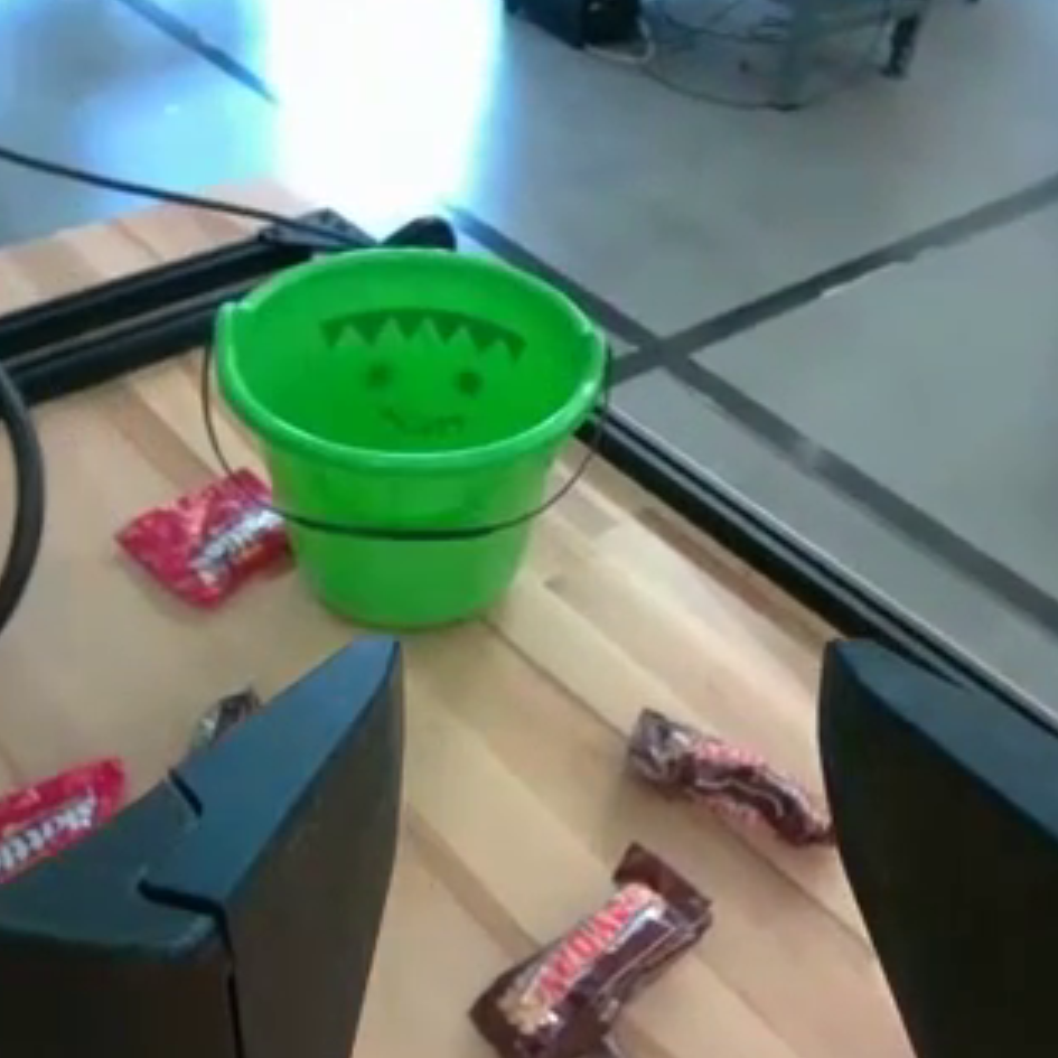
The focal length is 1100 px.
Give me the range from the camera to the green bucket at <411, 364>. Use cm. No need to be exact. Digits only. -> 56
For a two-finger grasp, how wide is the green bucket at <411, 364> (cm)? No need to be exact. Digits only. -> 16
